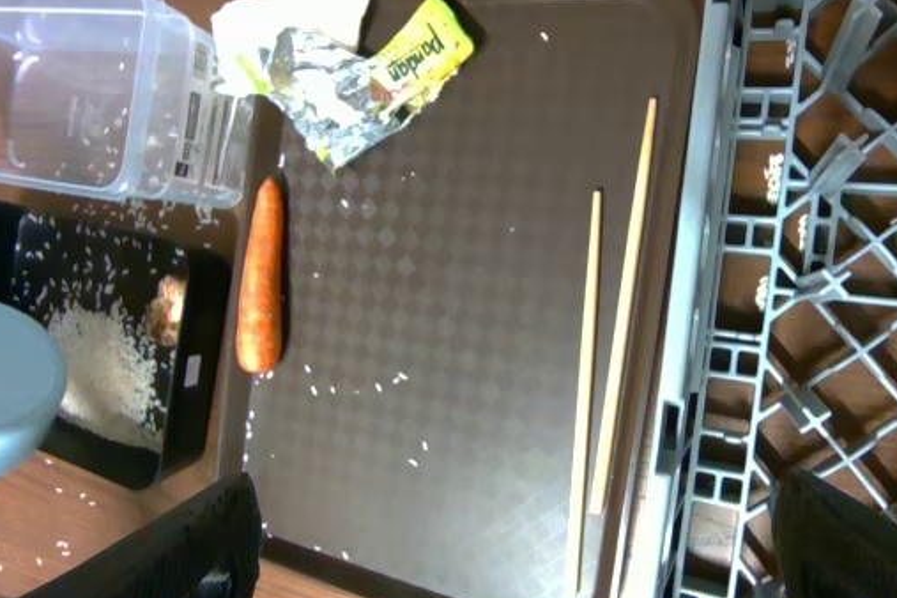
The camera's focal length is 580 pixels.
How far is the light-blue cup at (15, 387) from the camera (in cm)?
37.2
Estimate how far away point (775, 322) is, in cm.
30.3
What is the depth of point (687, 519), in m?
0.307
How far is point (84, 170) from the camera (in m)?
0.486
